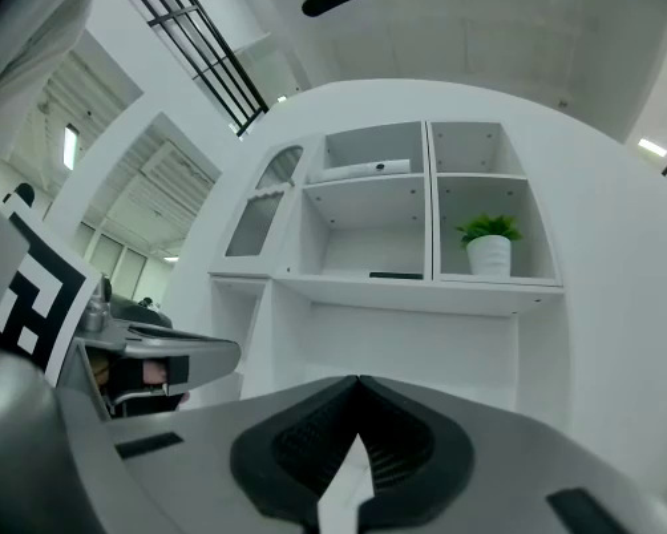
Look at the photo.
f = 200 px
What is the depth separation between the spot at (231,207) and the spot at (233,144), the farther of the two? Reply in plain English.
The spot at (233,144) is farther from the camera than the spot at (231,207) by 0.49 metres.
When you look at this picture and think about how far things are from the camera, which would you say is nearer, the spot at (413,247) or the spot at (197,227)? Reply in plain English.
Looking at the spot at (413,247) and the spot at (197,227), what sits nearer the lens is the spot at (413,247).
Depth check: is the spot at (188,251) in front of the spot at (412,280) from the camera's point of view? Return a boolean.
false
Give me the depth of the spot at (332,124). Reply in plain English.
The estimated depth of the spot at (332,124) from the camera is 1.27 metres.
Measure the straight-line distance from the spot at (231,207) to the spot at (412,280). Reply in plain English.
The direct distance between the spot at (231,207) and the spot at (412,280) works out to 1.28 metres.
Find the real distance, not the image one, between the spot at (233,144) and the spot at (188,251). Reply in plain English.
The actual distance between the spot at (233,144) and the spot at (188,251) is close to 1.17 metres.
